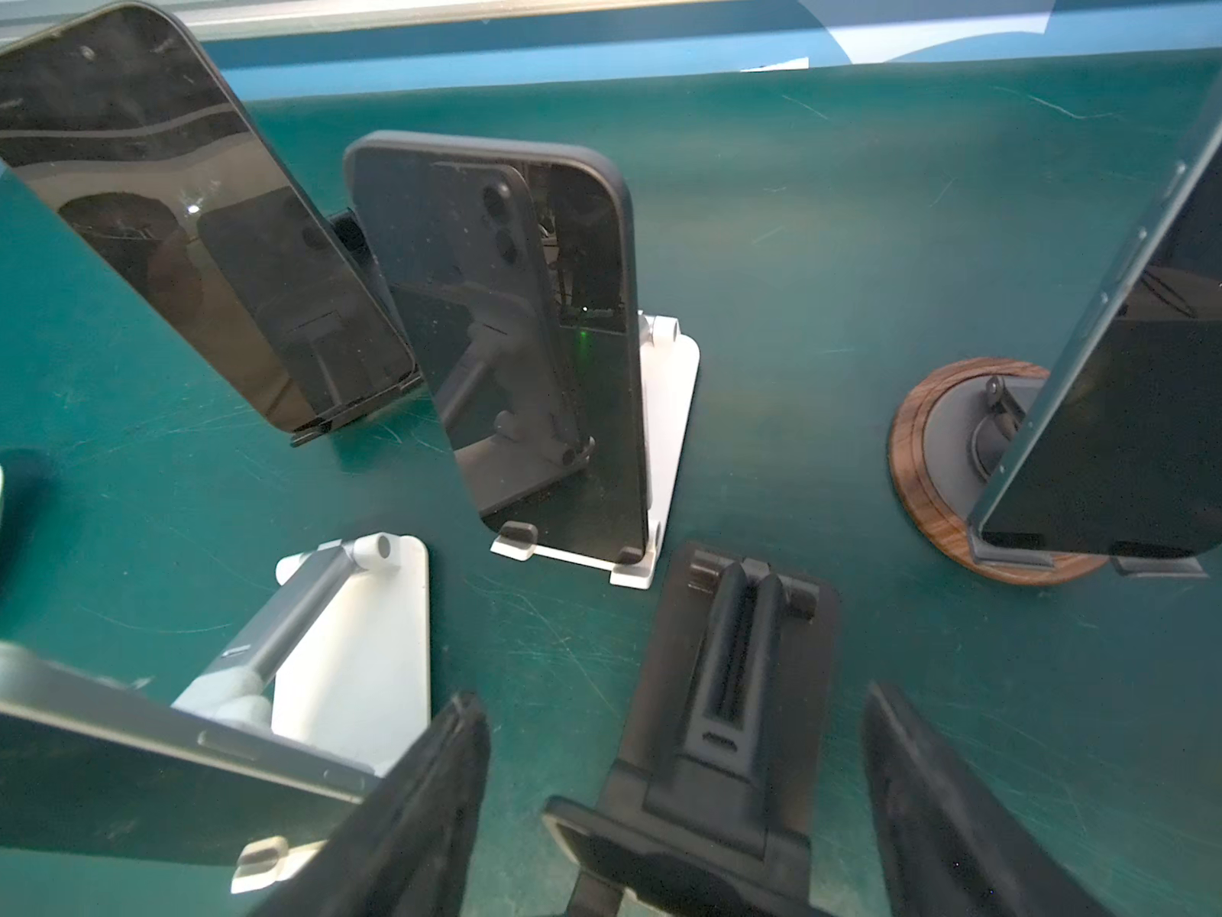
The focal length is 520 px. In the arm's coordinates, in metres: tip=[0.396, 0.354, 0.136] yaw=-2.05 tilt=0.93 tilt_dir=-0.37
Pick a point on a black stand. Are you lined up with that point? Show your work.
Black stand: pixel (693, 835)
Spot straight below the gripper: (680, 710)
Offset right in the picture ≈ 0.004 m
Offset up in the picture ≈ -0.023 m
Picture right, in the arm's axes = (cos(yaw), sin(yaw)) = (cos(-2.05), sin(-2.05)) = (-0.461, -0.887)
Picture up, in the arm's axes = (-sin(yaw), cos(yaw)) = (0.887, -0.461)
Move = offset right × picture right + offset up × picture up = 0.004 × (-0.461, -0.887) + (-0.023) × (0.887, -0.461) = (-0.022, 0.007) m
Goal = tip + move = (0.396, 0.354) + (-0.022, 0.007) = (0.374, 0.361) m
Length of the move = √((-0.022)² + 0.007²) = 0.023 m
Lined up (within 0.02 m)? 0.023 ≥ 0.02, so no
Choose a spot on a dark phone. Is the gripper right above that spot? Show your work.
Dark phone: pixel (102, 106)
Spot straight below the gripper: (680, 710)
Offset right in the picture ≈ -0.181 m
Offset up in the picture ≈ 0.165 m
Picture right, in the arm's axes = (cos(yaw), sin(yaw)) = (cos(-2.05), sin(-2.05)) = (-0.461, -0.887)
Picture up, in the arm's axes = (-sin(yaw), cos(yaw)) = (0.887, -0.461)
Move = offset right × picture right + offset up × picture up = -0.181 × (-0.461, -0.887) + 0.165 × (0.887, -0.461) = (0.230, 0.084) m
Goal = tip + move = (0.396, 0.354) + (0.230, 0.084) = (0.626, 0.438) m
Length of the move = √(0.230² + 0.084²) = 0.245 m
Lined up (within 0.02 m)? 0.245 ≥ 0.02, so no
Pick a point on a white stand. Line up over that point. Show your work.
White stand: pixel (667, 351)
Spot straight below the gripper: (680, 710)
Offset right in the picture ≈ -0.008 m
Offset up in the picture ≈ 0.140 m
Picture right, in the arm's axes = (cos(yaw), sin(yaw)) = (cos(-2.05), sin(-2.05)) = (-0.461, -0.887)
Picture up, in the arm's axes = (-sin(yaw), cos(yaw)) = (0.887, -0.461)
Move = offset right × picture right + offset up × picture up = -0.008 × (-0.461, -0.887) + 0.140 × (0.887, -0.461) = (0.128, -0.057) m
Goal = tip + move = (0.396, 0.354) + (0.128, -0.057) = (0.524, 0.297) m
Length of the move = √(0.128² + (-0.057)²) = 0.140 m
Lined up before the move (within 0.02 m)? 0.140 ≥ 0.02, so no
